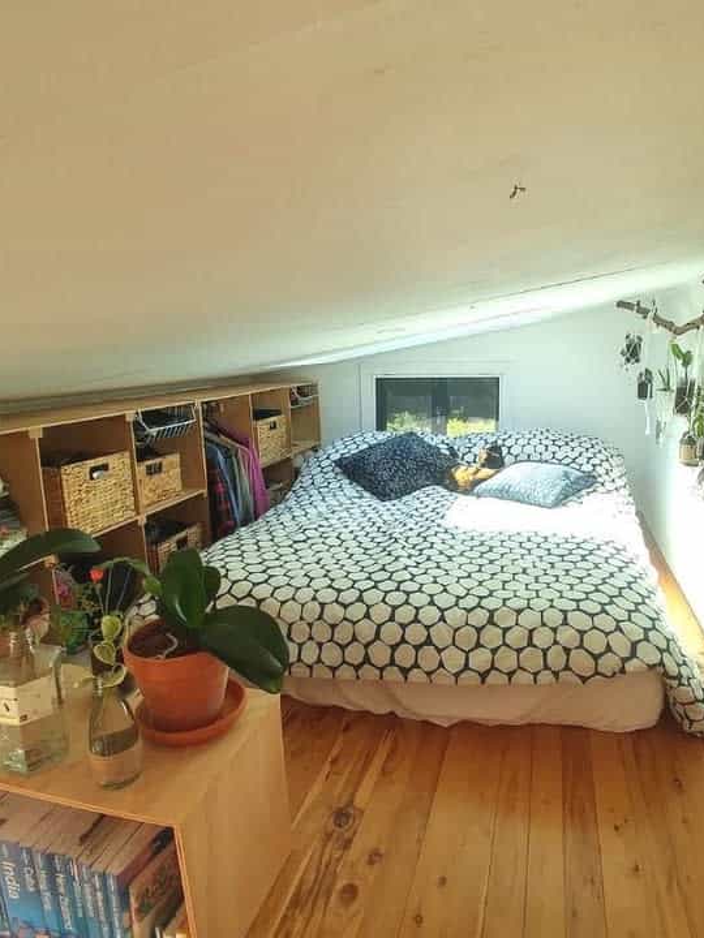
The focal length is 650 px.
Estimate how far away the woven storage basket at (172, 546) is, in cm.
314.6
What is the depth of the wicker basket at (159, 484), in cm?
290.6
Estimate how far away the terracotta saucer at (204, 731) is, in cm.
119.3
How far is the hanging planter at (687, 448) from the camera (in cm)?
257.4
